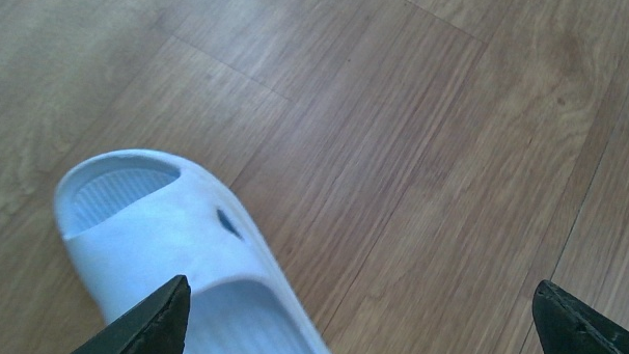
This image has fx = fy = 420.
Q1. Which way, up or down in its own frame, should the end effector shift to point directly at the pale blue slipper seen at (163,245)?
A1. down

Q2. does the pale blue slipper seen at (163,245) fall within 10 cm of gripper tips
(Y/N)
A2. N

